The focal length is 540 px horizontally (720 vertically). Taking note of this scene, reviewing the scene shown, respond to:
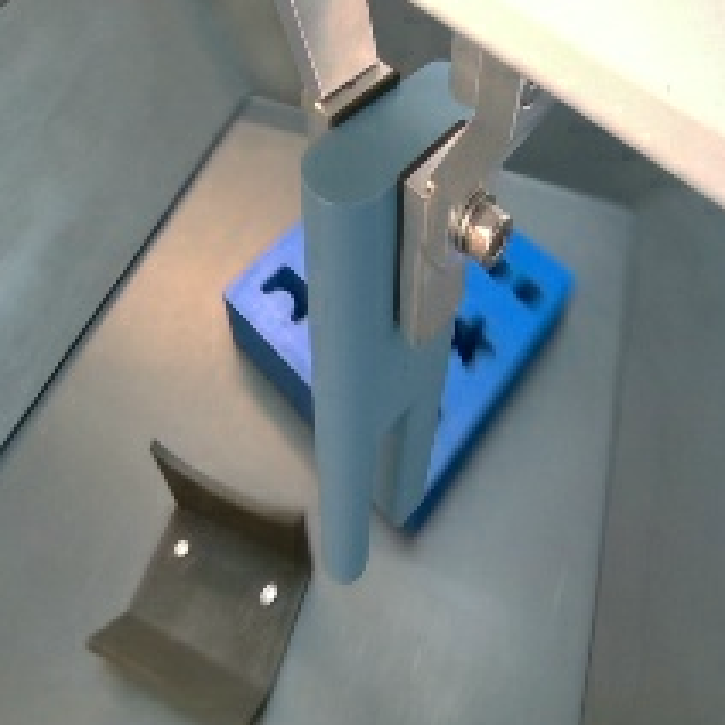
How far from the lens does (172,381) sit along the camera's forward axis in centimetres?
49.8

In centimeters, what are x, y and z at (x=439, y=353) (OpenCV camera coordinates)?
(2.4, -0.2, 16.8)

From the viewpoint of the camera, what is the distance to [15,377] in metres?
0.48

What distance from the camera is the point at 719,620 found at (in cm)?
32.3

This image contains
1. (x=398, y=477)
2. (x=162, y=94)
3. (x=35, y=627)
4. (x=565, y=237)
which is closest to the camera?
(x=398, y=477)

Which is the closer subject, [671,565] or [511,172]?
[671,565]

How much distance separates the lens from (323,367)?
142 mm

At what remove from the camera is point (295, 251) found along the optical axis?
0.50 metres

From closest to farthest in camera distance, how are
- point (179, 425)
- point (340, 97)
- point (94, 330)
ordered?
point (340, 97) < point (179, 425) < point (94, 330)

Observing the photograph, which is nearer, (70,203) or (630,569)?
(630,569)

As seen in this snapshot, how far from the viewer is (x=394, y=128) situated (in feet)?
0.40

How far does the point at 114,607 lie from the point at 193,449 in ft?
0.37

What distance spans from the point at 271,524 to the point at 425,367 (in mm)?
241

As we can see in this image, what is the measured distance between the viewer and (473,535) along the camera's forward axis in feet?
1.40

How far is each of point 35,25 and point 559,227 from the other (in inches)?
22.23

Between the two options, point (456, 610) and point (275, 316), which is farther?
point (275, 316)

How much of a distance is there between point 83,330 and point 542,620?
0.46m

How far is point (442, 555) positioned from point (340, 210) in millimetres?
343

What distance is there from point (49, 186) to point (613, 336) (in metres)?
0.56

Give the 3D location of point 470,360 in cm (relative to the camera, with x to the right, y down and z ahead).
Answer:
(10.0, -0.1, 49.2)

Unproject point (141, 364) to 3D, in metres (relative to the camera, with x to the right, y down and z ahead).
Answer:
(-0.210, 0.001, 0.508)

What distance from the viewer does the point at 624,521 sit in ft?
1.35

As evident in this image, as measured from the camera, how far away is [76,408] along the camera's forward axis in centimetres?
48.5
